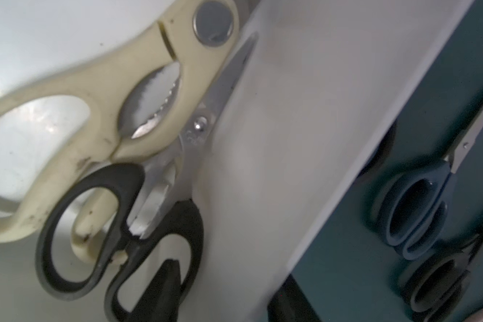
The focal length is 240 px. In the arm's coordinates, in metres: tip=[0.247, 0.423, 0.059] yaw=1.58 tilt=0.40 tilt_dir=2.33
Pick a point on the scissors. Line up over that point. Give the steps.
Scissors: pixel (416, 202)
Going straight down, the gripper lands at: (211, 280)
Offset right in the image ≈ 0.164 m
Offset up in the image ≈ -0.006 m (measured in the arm's xy plane; from this camera angle, the point appears above the landing spot)
Image right, in the arm's axes = (cos(yaw), sin(yaw)) = (cos(1.58), sin(1.58)) = (-0.009, 1.000)
Image up, in the arm's axes = (-sin(yaw), cos(yaw)) = (-1.000, -0.009)
Move = offset right × image right + offset up × image up = 0.164 × (-0.009, 1.000) + (-0.006) × (-1.000, -0.009) = (0.005, 0.164) m
New position = tip + move = (0.247, 0.423) + (0.005, 0.164) = (0.252, 0.587) m
Length of the move = √(0.005² + 0.164²) = 0.164 m
Already lined up (within 0.02 m)? 0.164 ≥ 0.02, so no
